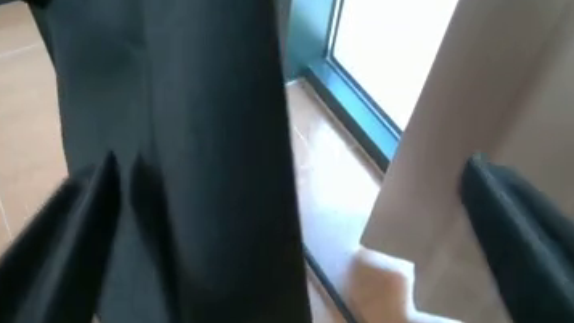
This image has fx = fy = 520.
What distance separates pixel (404, 4) from the camera?
1) 8.6 feet 2) 4.2 feet
=> 2
Pixel (378, 283) is how far from the camera?
1) 4.1 feet 2) 6.5 feet 3) 10.3 feet
=> 1
Verify: pixel (407, 296) has smaller depth from the camera than pixel (372, 192).
1) Yes 2) No
=> 1
